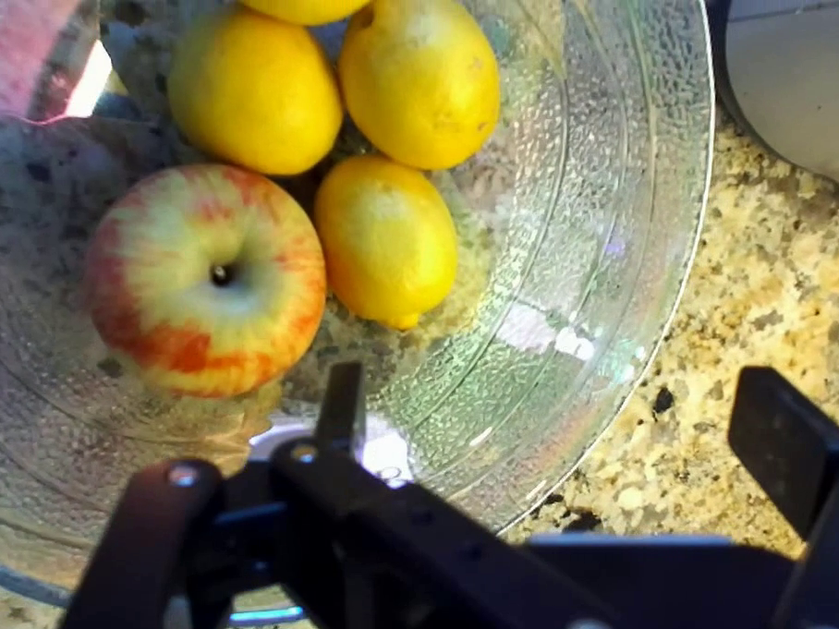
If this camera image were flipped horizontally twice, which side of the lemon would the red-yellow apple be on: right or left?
Left
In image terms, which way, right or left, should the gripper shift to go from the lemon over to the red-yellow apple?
Left
